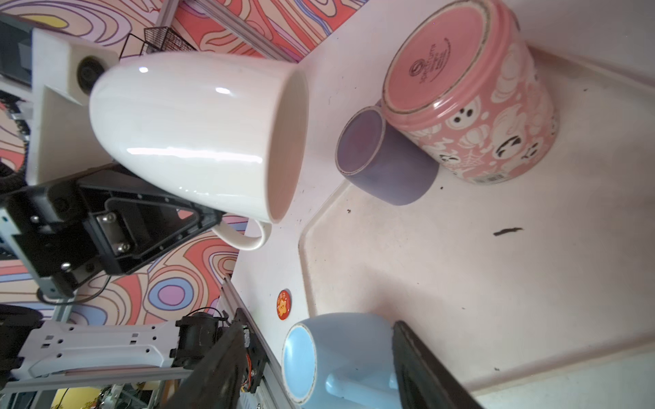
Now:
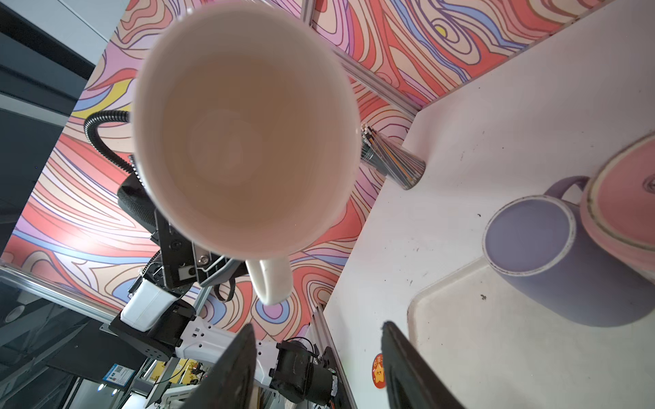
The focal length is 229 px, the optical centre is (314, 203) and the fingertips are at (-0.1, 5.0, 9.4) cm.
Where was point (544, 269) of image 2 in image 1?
[371, 160]
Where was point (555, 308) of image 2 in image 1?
[386, 195]
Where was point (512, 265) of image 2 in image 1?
[353, 166]
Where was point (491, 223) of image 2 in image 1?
[340, 139]
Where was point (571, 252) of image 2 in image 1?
[384, 141]
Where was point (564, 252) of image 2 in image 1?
[380, 142]
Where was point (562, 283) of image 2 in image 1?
[383, 169]
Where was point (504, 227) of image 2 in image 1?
[348, 139]
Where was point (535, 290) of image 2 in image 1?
[374, 185]
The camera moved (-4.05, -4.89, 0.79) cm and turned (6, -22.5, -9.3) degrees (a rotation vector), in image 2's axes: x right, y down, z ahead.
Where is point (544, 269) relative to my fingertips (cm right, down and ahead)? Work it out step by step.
In image 1: (371, 160)
Lens distortion: small, but non-square pixels can throw off triangulation
Depth ~ 17.6 cm
Right of the camera ~ 17.8 cm
Down from the camera ~ 4.7 cm
From the fingertips = (right, down, depth) - fingertips = (17.8, 4.7, 17.6) - (-0.1, 5.0, 9.4) = (17.9, -0.3, 8.2) cm
Is that point where the fingertips would close? no
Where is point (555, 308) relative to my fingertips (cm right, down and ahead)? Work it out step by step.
In image 1: (386, 195)
Lens distortion: small, but non-square pixels can throw off triangulation
Depth ~ 20.0 cm
Right of the camera ~ 21.1 cm
Down from the camera ~ 8.6 cm
From the fingertips = (right, down, depth) - fingertips = (21.1, 8.6, 20.0) - (-0.1, 5.0, 9.4) = (21.2, 3.6, 10.6) cm
Is that point where the fingertips would close? no
